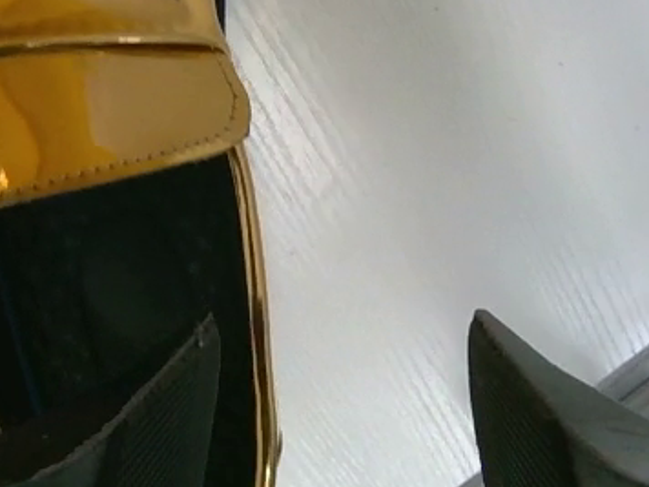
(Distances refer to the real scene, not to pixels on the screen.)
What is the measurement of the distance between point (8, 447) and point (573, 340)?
0.270 m

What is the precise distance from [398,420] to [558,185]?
0.115 meters

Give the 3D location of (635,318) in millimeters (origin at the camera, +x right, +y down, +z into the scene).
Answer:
(140, 34, 317)

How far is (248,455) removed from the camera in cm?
17.1

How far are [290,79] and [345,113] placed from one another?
2.2 cm

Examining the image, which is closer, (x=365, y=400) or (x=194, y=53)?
(x=194, y=53)

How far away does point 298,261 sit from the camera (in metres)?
0.254

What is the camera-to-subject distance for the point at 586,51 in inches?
10.33

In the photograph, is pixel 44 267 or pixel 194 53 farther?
pixel 44 267

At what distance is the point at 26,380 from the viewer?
18.7cm

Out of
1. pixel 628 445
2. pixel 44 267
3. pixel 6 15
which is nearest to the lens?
pixel 628 445

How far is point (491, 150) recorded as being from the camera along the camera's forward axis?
264mm

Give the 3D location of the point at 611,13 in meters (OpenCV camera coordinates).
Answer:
(0.107, -0.085, 0.260)

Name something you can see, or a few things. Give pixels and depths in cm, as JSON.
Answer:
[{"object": "gold shoe", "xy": [28, 35], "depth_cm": 12.6}]

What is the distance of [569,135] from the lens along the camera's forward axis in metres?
0.273

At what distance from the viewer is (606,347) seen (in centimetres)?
31.7

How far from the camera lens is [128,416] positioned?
91 mm
